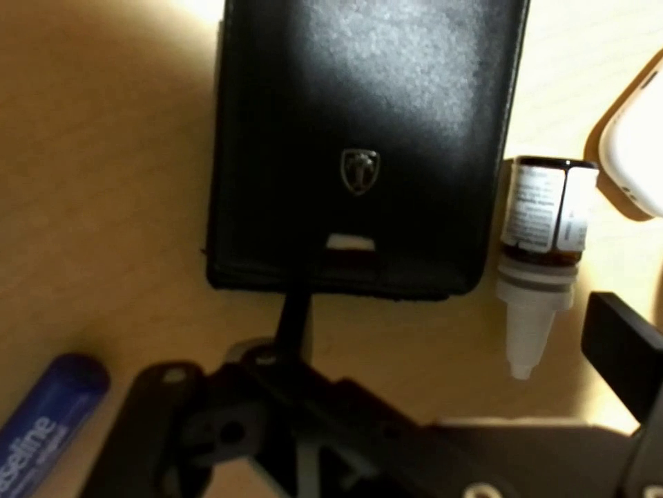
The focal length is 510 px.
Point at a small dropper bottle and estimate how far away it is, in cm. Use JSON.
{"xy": [552, 180], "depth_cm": 15.9}
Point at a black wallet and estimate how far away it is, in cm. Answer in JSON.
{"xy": [364, 90], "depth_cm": 13.5}
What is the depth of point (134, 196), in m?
0.153
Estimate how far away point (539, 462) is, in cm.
8.7
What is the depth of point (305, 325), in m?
0.136
